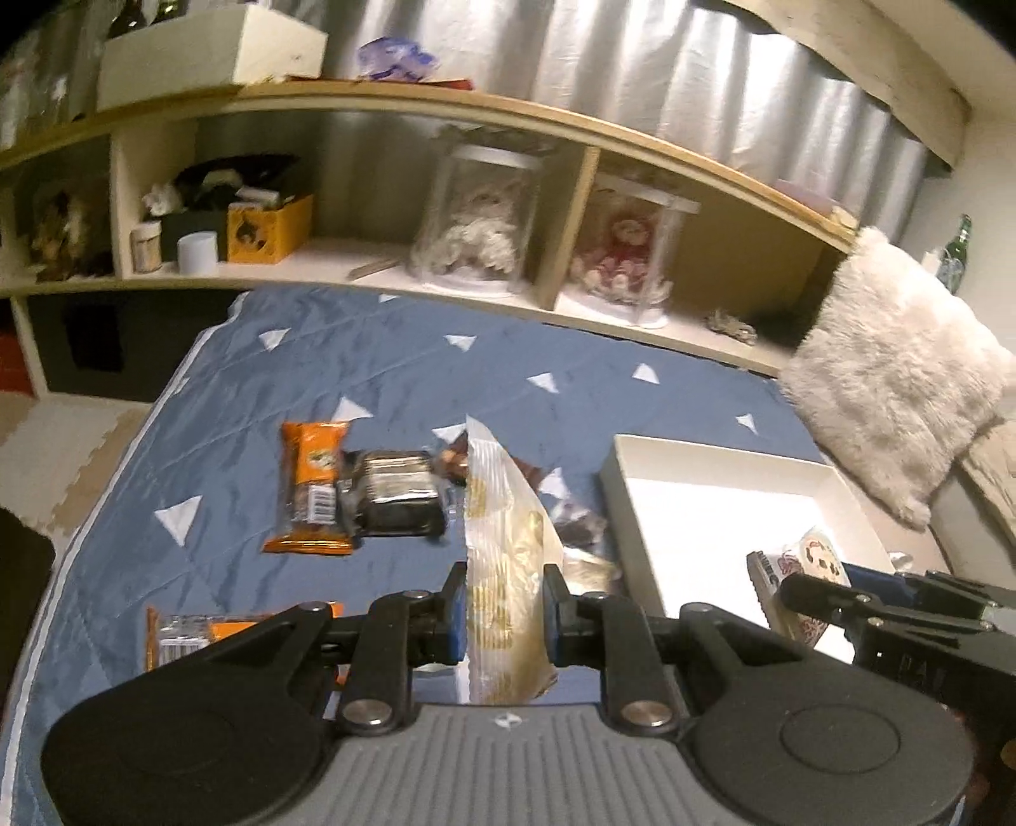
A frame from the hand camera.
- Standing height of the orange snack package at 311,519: 2 centimeters
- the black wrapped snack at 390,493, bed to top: 2 centimeters
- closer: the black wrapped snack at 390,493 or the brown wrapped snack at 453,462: the black wrapped snack
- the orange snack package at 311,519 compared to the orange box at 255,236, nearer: the orange snack package
